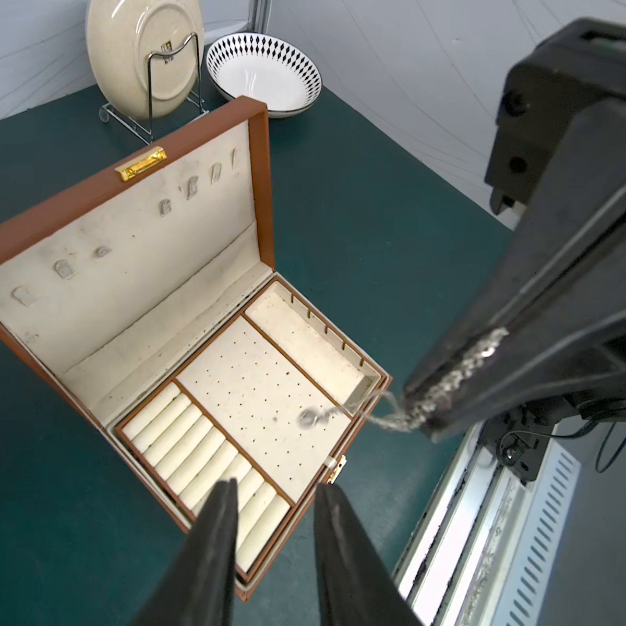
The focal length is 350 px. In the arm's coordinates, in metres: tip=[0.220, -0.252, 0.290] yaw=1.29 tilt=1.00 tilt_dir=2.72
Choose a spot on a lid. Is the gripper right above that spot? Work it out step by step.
Lid: at (94, 277)
Going straight down, the gripper lands at: (218, 511)
Gap right in the picture ≈ -0.104 m
Gap up in the picture ≈ 0.131 m
Picture right, in the arm's axes = (cos(yaw), sin(yaw)) = (cos(1.29), sin(1.29)) = (0.277, 0.961)
Picture up, in the arm's axes = (-sin(yaw), cos(yaw)) = (-0.961, 0.277)
Move = gap right × picture right + gap up × picture up = -0.104 × (0.277, 0.961) + 0.131 × (-0.961, 0.277) = (-0.155, -0.064) m
New position = tip + move = (0.220, -0.252) + (-0.155, -0.064) = (0.065, -0.316) m
Length of the move = √((-0.155)² + (-0.064)²) = 0.168 m
Lined up (within 0.02 m)? 0.168 ≥ 0.02, so no
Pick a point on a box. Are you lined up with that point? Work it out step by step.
Box: at (129, 288)
Going straight down, the gripper lands at: (218, 511)
Gap right in the picture ≈ -0.088 m
Gap up in the picture ≈ 0.141 m
Picture right, in the arm's axes = (cos(yaw), sin(yaw)) = (cos(1.29), sin(1.29)) = (0.277, 0.961)
Picture up, in the arm's axes = (-sin(yaw), cos(yaw)) = (-0.961, 0.277)
Move = gap right × picture right + gap up × picture up = -0.088 × (0.277, 0.961) + 0.141 × (-0.961, 0.277) = (-0.160, -0.046) m
New position = tip + move = (0.220, -0.252) + (-0.160, -0.046) = (0.060, -0.298) m
Length of the move = √((-0.160)² + (-0.046)²) = 0.166 m
Lined up (within 0.02 m)? 0.166 ≥ 0.02, so no
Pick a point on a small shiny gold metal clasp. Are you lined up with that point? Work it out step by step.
Small shiny gold metal clasp: at (129, 170)
Going straight down, the gripper lands at: (218, 511)
Gap right in the picture ≈ -0.079 m
Gap up in the picture ≈ 0.165 m
Picture right, in the arm's axes = (cos(yaw), sin(yaw)) = (cos(1.29), sin(1.29)) = (0.277, 0.961)
Picture up, in the arm's axes = (-sin(yaw), cos(yaw)) = (-0.961, 0.277)
Move = gap right × picture right + gap up × picture up = -0.079 × (0.277, 0.961) + 0.165 × (-0.961, 0.277) = (-0.180, -0.030) m
New position = tip + move = (0.220, -0.252) + (-0.180, -0.030) = (0.040, -0.282) m
Length of the move = √((-0.180)² + (-0.030)²) = 0.182 m
Lined up (within 0.02 m)? 0.182 ≥ 0.02, so no
